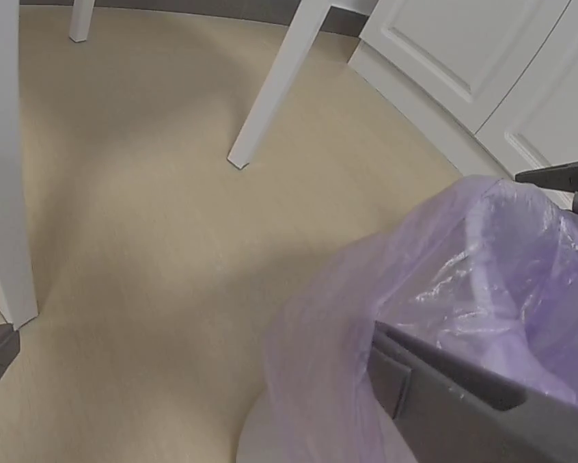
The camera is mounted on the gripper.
Which one is less deep in the scene, point (259, 22) or point (83, 343)? -> point (83, 343)
Which one is less deep in the scene, point (321, 76) or point (141, 176)? -> point (141, 176)
Which one is less deep in the scene, point (167, 293) or point (476, 87)? -> point (167, 293)
Depth estimate for point (236, 226), please. -> approximately 41.4 centimeters
